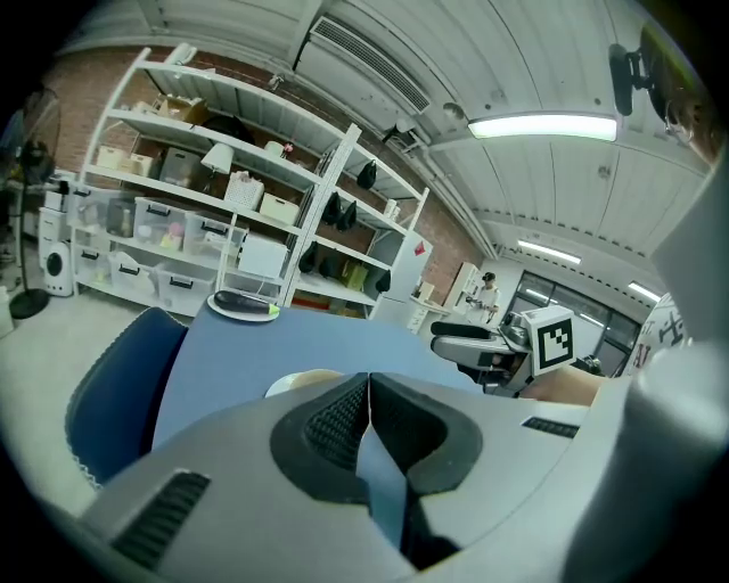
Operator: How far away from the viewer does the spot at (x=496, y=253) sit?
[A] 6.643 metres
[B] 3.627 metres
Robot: B
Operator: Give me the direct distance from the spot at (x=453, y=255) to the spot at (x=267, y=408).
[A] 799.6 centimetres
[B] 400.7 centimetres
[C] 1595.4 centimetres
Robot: B
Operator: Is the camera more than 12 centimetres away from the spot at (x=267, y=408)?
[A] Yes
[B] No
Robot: B
